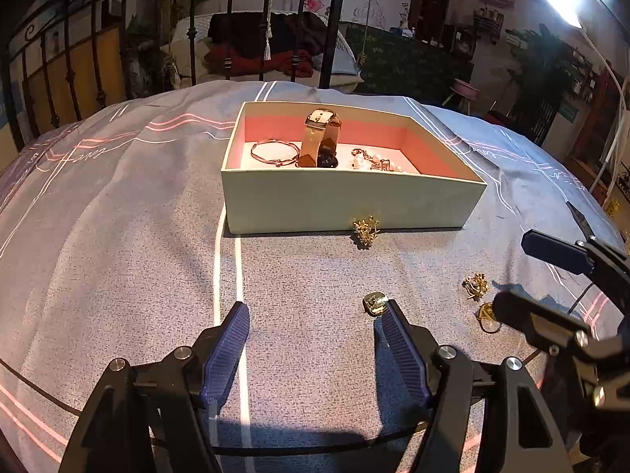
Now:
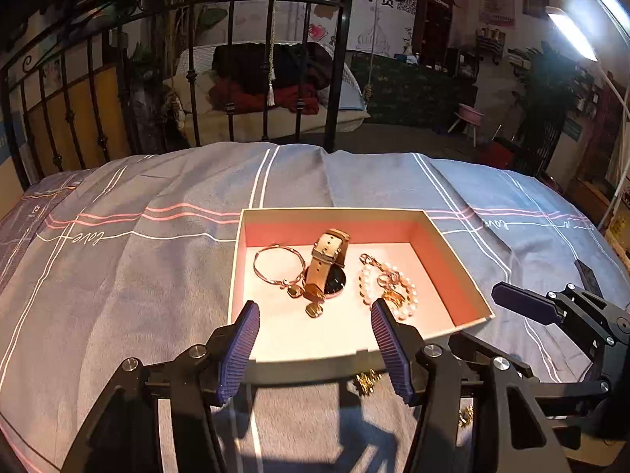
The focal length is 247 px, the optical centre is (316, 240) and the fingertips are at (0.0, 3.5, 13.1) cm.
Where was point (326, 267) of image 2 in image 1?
[319, 134]
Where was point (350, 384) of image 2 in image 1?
[348, 238]
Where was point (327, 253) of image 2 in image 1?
[320, 121]
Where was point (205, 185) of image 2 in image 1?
[207, 102]
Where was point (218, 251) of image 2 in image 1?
[218, 143]
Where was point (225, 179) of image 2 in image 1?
[226, 100]
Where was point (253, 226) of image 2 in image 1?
[253, 118]
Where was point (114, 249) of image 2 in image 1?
[114, 155]
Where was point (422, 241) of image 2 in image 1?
[412, 144]
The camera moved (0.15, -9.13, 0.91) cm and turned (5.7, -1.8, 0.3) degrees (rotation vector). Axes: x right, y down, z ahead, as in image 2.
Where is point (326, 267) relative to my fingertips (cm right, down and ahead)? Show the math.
Same point in image 1: (319, 134)
Lens distortion: too large to triangulate
Depth ~ 19.1 cm
Right of the camera = (x - centre x) * depth / focal length = (326 - 316) * 19.1 / 247 = 0.8 cm
Down from the camera = (y - centre y) * depth / focal length = (267 - 240) * 19.1 / 247 = 2.1 cm
From the fingertips = (right, down, depth) - fingertips = (0.8, 2.1, 19.1) - (0.0, 3.5, 13.1) = (0.8, -1.4, 6.0) cm
Between the fingers? no
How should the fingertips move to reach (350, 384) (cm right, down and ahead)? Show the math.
Same point in image 1: (348, 238)
Lens distortion: too large to triangulate
Depth ~ 15.8 cm
Right of the camera ~ 2.5 cm
Down from the camera ~ 10.6 cm
From the fingertips = (right, down, depth) - fingertips = (2.5, 10.6, 15.8) - (0.0, 3.5, 13.1) = (2.5, 7.1, 2.7) cm
Between the fingers? no
